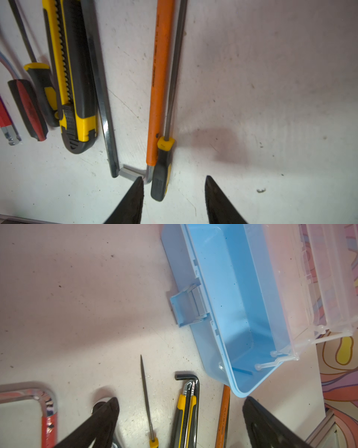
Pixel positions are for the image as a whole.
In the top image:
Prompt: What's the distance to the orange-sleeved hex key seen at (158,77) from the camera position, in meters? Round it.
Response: About 0.09 meters

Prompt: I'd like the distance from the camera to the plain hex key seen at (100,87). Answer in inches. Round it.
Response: About 4 inches

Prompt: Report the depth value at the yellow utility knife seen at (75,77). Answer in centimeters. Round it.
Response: About 10 centimeters

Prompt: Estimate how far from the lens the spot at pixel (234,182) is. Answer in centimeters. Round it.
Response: About 11 centimeters

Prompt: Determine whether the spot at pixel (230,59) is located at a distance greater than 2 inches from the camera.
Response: Yes

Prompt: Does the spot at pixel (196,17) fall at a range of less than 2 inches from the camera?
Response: No

